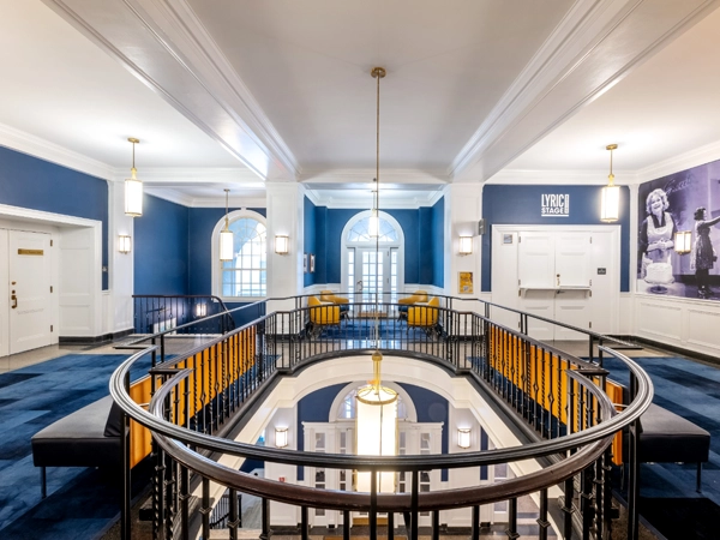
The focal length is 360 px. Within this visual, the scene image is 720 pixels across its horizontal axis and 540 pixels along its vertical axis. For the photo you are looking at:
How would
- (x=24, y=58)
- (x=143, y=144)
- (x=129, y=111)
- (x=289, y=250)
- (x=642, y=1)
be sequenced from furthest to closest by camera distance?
(x=289, y=250), (x=143, y=144), (x=129, y=111), (x=24, y=58), (x=642, y=1)

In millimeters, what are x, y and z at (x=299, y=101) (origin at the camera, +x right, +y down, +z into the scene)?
(-721, -2005, 4246)

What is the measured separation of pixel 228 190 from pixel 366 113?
19.3 feet

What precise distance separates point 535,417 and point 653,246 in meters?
5.75

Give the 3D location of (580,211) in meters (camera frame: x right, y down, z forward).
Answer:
(4.65, -1.23, 7.55)

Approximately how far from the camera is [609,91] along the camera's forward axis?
3938 mm

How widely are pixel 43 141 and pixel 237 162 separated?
9.66ft

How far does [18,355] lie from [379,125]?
733 cm

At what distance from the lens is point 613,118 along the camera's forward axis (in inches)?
184

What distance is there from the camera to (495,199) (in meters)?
7.57

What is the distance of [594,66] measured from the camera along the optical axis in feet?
9.61

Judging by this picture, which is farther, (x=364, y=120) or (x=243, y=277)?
(x=243, y=277)

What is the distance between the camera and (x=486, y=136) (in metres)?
4.89

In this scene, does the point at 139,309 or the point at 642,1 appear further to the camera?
the point at 139,309

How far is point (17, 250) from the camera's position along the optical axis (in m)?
6.29

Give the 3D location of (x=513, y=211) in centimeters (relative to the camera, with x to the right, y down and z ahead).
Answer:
(324, -123, 755)

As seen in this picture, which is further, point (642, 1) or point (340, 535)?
point (340, 535)

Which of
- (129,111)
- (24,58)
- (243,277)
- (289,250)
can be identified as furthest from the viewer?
(243,277)

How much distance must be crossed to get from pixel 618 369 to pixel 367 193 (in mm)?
6681

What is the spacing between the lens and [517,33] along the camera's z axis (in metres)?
2.96

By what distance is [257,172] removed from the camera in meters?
6.57

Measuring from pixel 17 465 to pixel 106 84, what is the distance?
3.73 m

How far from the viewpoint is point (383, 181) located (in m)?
7.25
